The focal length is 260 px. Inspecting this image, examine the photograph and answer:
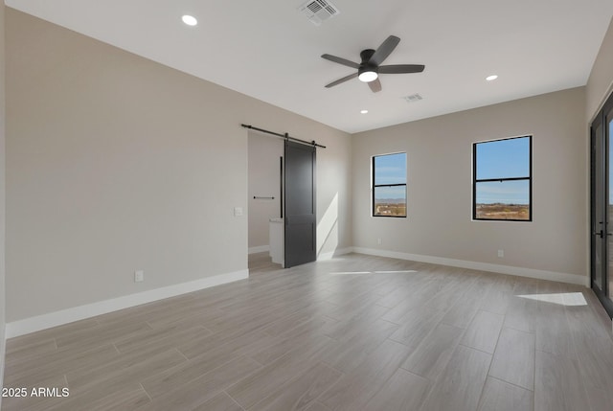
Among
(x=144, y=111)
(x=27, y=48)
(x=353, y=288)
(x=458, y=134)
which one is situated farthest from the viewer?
(x=458, y=134)

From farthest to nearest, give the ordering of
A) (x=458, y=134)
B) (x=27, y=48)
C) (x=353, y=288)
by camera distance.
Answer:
(x=458, y=134), (x=353, y=288), (x=27, y=48)

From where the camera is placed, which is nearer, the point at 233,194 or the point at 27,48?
the point at 27,48

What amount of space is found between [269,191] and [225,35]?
4.75 meters

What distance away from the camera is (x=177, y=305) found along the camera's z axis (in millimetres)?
3143

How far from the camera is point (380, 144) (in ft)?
20.1

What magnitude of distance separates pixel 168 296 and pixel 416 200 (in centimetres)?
489

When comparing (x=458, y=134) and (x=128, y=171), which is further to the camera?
(x=458, y=134)

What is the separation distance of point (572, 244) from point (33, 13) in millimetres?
7298

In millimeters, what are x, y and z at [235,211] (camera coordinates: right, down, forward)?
(-1151, 93, 4176)

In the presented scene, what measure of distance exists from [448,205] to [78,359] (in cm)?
572

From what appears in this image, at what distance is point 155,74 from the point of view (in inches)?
130

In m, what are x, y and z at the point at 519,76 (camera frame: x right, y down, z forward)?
(2.97, -1.80, 3.61)

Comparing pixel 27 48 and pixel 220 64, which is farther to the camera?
pixel 220 64

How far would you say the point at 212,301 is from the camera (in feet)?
10.7

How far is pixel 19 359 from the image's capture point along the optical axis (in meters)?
2.04

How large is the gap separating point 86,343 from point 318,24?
3661mm

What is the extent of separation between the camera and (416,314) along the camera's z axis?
2869 mm

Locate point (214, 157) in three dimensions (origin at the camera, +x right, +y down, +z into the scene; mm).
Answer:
(-1386, -718, 3881)

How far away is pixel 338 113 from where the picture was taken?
517cm

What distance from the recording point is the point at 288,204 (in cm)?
504

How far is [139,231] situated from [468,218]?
5418 mm

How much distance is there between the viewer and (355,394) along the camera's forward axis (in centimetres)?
166
